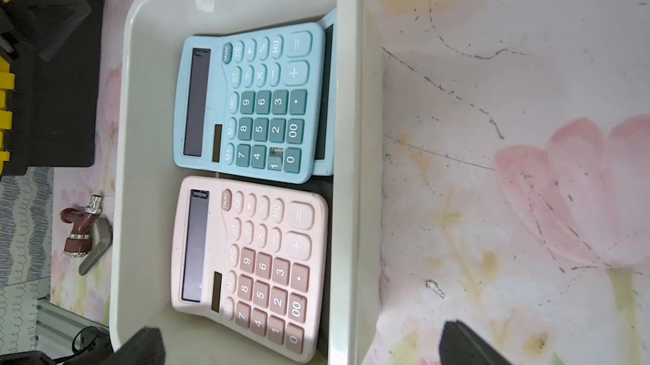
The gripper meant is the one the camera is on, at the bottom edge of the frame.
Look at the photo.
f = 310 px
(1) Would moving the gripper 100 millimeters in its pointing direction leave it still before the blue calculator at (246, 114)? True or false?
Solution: true
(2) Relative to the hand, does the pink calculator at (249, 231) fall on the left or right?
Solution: left
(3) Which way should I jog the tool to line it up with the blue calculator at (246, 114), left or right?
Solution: left
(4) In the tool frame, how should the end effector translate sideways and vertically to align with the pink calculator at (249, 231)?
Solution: left by 0.043 meters and down by 0.072 meters
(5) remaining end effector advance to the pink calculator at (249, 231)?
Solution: 0.145 meters
